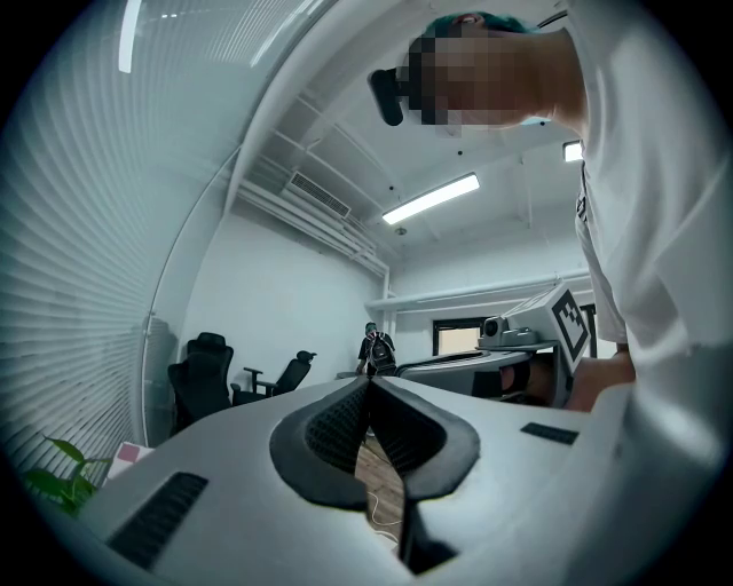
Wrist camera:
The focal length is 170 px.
**Question:** What's the depth of the point at column 328, row 287 in this frame (m)? Digits only.
**Answer:** 2.9

**Question:** How far away does the point at column 296, row 279 sit from the point where this was shot (m)? Digits only.
**Answer:** 2.5

**Question:** Tell me whether the point at column 441, row 302 is closer to the camera than the point at column 241, row 302. Return a boolean.
**Answer:** False

**Question:** Give the depth of the point at column 238, row 169 relative to the camera. Answer in m. Digits only.
**Answer:** 1.2

**Question:** Is the separation between the point at column 430, row 300 and the camera under 4.7 metres? Return a boolean.
**Answer:** True

**Question:** Measure how far the point at column 470, row 299 and the point at column 328, row 287 are from each other. Answer in m. Digits only.
**Answer:** 2.4

